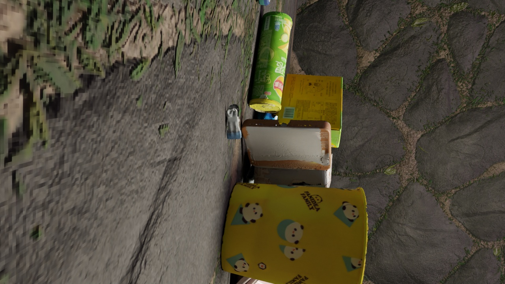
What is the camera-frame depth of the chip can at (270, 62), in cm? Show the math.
Opposite edges: (280, 12), (264, 112)
Physical span across the line of sight ~ 22.7 cm
Span in pixels = sqrt((280 - 264)**2 + (112 - 12)**2) = 101 px
Focal length ~ 360 px
Depth = focal length * physical span / span in pixels = 360 * 22.7 / 101 = 80.9 cm
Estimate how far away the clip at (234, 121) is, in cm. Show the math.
Opposite edges: (231, 105), (234, 139)
Physical span across the line of sight ~ 5.5 cm
Span in pixels = sqrt((234 - 231)**2 + (139 - 105)**2) = 34 px
Depth = focal length * physical span / span in pixels = 360 * 5.5 / 34 = 58.2 cm
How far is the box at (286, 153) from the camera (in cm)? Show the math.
Opposite edges: (247, 153), (331, 153)
Physical span across the line of sight ~ 18.8 cm
Span in pixels = 331 - 247 = 84 px
Depth = focal length * physical span / span in pixels = 360 * 18.8 / 84 = 80.6 cm
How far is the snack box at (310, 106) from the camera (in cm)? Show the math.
Opposite edges: (332, 76), (332, 147)
Physical span across the line of sight ~ 18.6 cm
Span in pixels = 147 - 76 = 71 px
Depth = focal length * physical span / span in pixels = 360 * 18.6 / 71 = 94.3 cm
